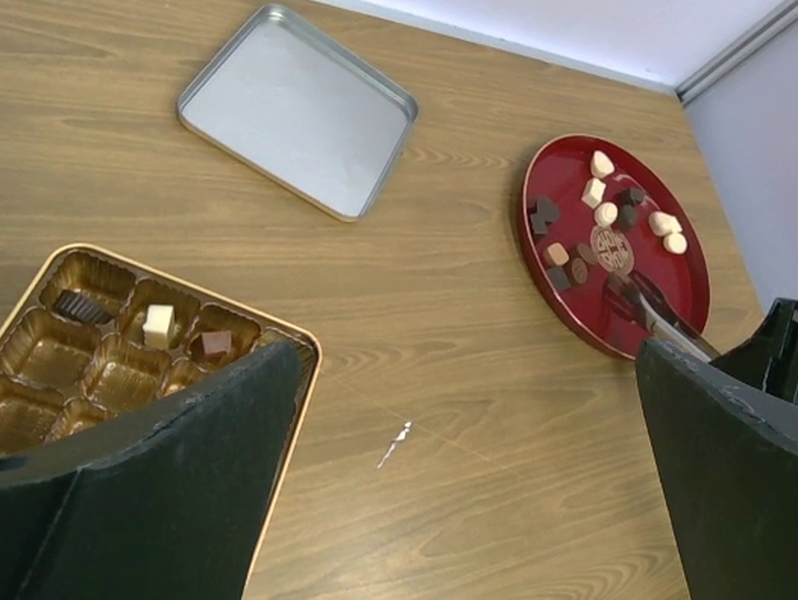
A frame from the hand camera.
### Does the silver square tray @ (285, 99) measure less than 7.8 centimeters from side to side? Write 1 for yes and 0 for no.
0

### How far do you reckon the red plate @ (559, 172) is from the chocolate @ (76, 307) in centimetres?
52.8

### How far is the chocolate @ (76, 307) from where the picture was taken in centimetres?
38.0

